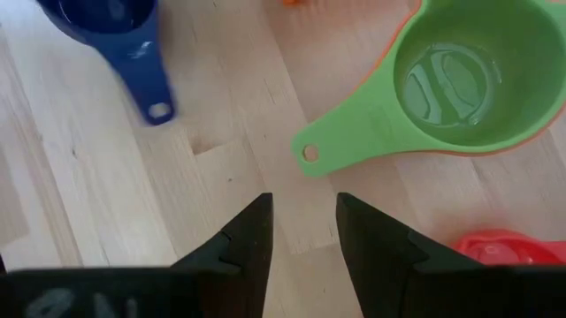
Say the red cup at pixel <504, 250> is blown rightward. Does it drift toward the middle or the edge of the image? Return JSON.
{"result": "the edge"}

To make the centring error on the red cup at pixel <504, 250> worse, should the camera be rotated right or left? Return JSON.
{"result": "left"}

